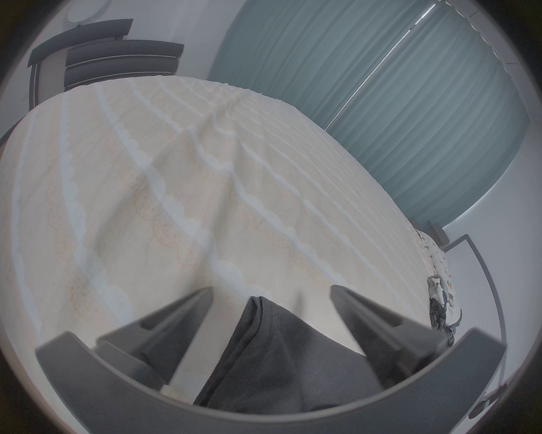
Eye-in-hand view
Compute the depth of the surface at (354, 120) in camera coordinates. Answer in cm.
Around 109.0 centimeters.
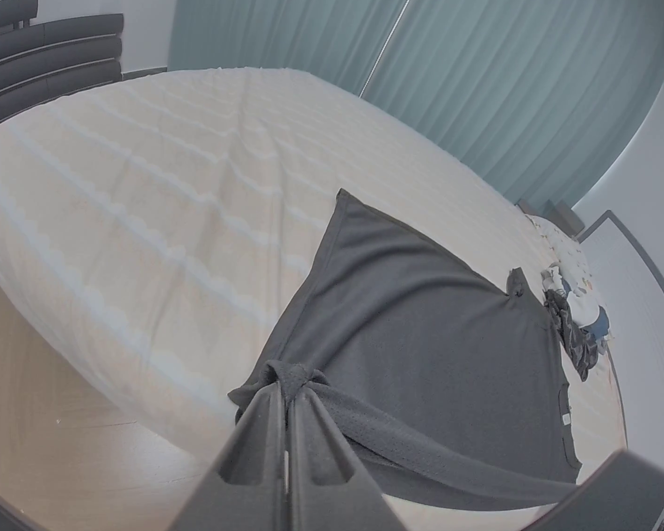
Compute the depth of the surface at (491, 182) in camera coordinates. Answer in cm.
Around 157.5 centimeters.
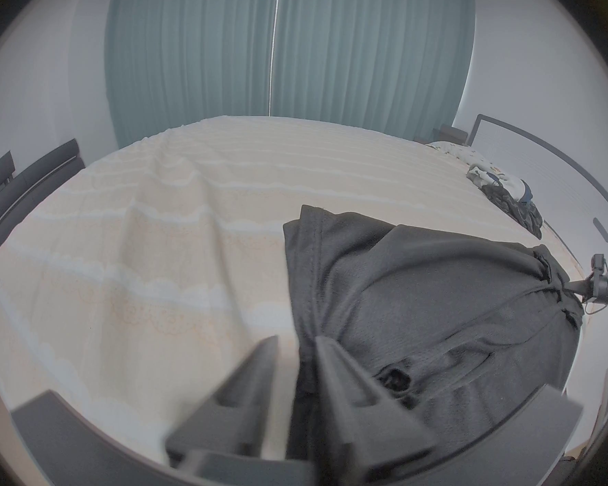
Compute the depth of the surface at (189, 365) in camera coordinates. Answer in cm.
Around 6.4 centimeters.
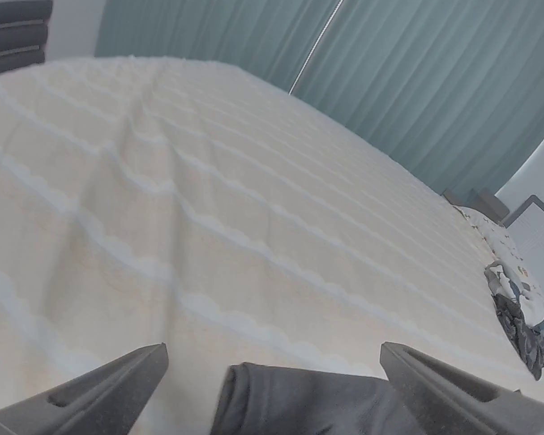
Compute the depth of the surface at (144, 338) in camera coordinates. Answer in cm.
Around 11.5 centimeters.
